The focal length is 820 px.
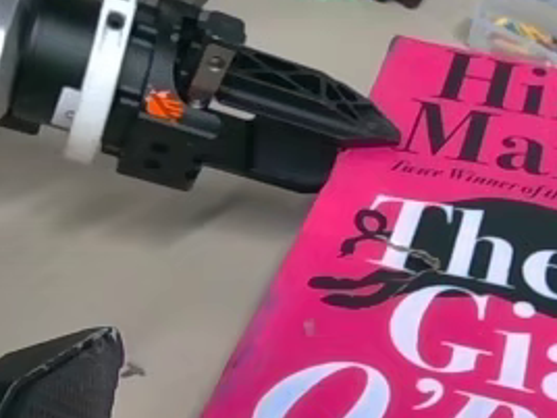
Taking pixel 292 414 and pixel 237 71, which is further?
pixel 237 71

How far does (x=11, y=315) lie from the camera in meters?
0.30

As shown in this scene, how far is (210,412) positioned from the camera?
219 mm

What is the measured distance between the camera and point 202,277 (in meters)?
0.34

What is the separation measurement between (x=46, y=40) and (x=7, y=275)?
91 millimetres

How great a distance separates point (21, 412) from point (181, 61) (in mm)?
231

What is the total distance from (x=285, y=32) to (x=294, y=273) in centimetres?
32.1

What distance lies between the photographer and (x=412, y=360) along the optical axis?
9.41 inches

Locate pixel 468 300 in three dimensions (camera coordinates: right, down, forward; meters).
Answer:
(0.062, 0.030, 0.261)

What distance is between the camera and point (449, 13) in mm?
663

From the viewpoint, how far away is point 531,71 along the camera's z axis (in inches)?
14.48

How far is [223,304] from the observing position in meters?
0.33

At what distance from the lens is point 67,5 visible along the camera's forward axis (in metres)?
0.29

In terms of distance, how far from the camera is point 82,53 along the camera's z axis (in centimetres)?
28.9

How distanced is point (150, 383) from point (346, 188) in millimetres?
100

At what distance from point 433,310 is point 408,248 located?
3.0 cm

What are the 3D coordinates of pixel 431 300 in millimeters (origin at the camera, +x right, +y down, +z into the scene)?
(49, 30, 260)

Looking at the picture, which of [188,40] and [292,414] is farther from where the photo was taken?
[188,40]

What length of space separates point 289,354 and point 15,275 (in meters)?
0.13

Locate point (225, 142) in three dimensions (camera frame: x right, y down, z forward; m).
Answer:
(-0.020, -0.025, 0.315)
